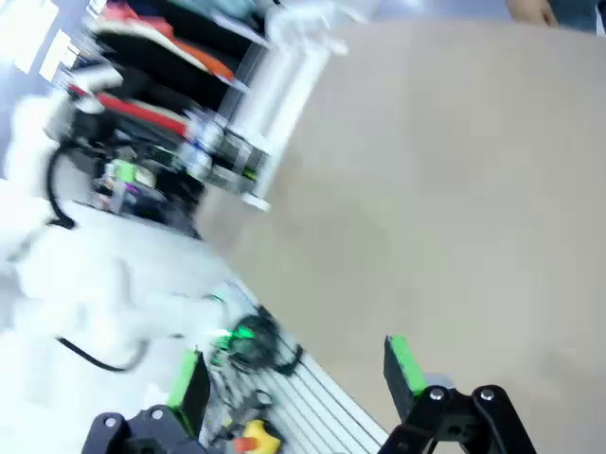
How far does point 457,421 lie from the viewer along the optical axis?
8.6cm
